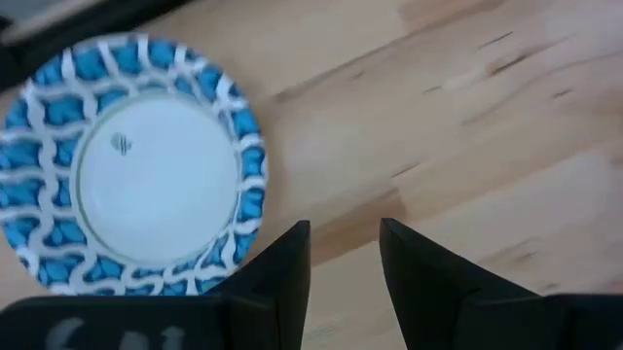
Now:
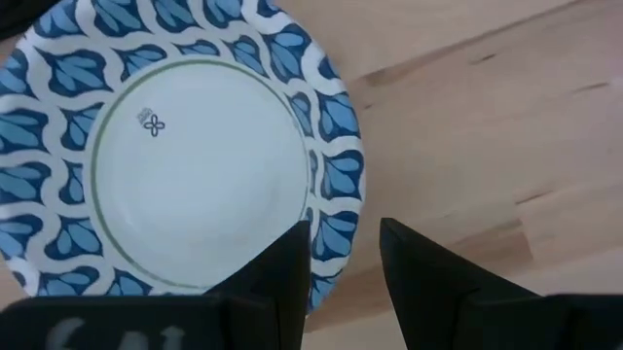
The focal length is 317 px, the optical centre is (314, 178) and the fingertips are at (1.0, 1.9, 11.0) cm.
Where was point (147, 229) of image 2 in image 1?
[121, 224]
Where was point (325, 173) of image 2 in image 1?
[241, 163]
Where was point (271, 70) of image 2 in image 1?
[201, 99]
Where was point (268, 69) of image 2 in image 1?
[199, 98]
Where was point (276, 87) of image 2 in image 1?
[208, 110]
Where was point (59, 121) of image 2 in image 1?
[51, 145]
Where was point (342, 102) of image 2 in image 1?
[246, 114]
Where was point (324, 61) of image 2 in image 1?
[232, 88]
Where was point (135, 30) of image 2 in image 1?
[104, 77]
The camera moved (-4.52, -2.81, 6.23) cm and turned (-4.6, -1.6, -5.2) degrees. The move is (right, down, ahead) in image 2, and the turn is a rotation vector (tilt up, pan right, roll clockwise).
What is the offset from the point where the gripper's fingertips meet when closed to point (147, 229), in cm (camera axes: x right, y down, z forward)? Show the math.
In image 1: (121, 224)
Lens distortion: small
Corrected for the turn = (121, 224) rotated by (4.6, 1.6, 5.2) degrees = (132, 181)
Parallax in y = 181 - 229 = -48 px
Pixels from centre = 181 - 178 = 3 px
Depth = (focal length * move down - pixels from centre * move ahead) / parallax = (317 * (-2.81) - 3 * 6.23) / (-48) = (-890.77 - 18.69) / (-48) = -909.46 / (-48) = 18.9 cm
Right of the camera = (x - centre x) * depth / focal length = (147 - 314) * 18.9 / 317 = -10.0 cm
Down from the camera = (y - centre y) * depth / focal length = (229 - 178) * 18.9 / 317 = 3.0 cm
From the fingertips = (right, down, depth) - fingertips = (-10.0, 3.0, 18.9) - (1.0, 1.9, 11.0) = (-11.0, 1.1, 7.9) cm
Between the fingers? no
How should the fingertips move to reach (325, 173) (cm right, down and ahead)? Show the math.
In image 1: (241, 163)
Lens distortion: small
Corrected for the turn = (241, 163) rotated by (4.6, 1.6, 5.2) degrees = (253, 131)
Parallax in x = 253 - 325 = -72 px
Pixels from centre = 253 - 314 = -61 px
Depth = (focal length * move right - pixels from centre * move ahead) / parallax = (317 * (-4.52) - (-61) * 6.23) / (-72) = (-1432.84 - (-380.03)) / (-72) = -1052.81 / (-72) = 14.6 cm
Right of the camera = (x - centre x) * depth / focal length = (325 - 314) * 14.6 / 317 = 0.5 cm
Down from the camera = (y - centre y) * depth / focal length = (173 - 178) * 14.6 / 317 = -0.2 cm
From the fingertips = (right, down, depth) - fingertips = (0.5, -0.2, 14.6) - (1.0, 1.9, 11.0) = (-0.5, -2.1, 3.6) cm
Between the fingers? no
